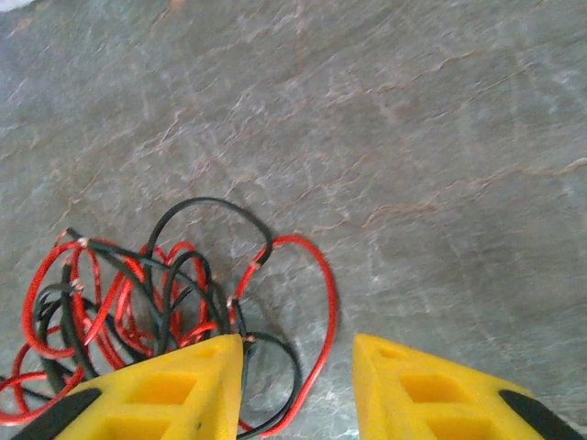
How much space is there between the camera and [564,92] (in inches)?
5.09

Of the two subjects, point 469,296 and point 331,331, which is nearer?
point 469,296

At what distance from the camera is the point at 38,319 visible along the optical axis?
0.152 meters

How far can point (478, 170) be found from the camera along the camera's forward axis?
0.140 meters

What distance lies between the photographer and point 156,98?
0.217 meters

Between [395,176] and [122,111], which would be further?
[122,111]

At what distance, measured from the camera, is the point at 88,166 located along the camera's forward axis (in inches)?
9.44

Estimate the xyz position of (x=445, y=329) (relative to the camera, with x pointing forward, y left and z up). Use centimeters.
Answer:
(14.1, -5.9, -4.5)

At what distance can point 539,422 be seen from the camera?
0.055m

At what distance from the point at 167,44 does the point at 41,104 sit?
4.99 inches

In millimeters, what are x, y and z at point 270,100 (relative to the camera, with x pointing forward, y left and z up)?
(182, 14, 59)

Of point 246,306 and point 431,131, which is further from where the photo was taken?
point 246,306

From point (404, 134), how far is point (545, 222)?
0.206 feet

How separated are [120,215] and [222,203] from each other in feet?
0.261

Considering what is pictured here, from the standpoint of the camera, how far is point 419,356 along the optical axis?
0.077 metres

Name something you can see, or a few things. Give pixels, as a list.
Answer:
- cables (156,293)

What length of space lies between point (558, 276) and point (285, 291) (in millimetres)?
109

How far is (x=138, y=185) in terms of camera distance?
0.218m
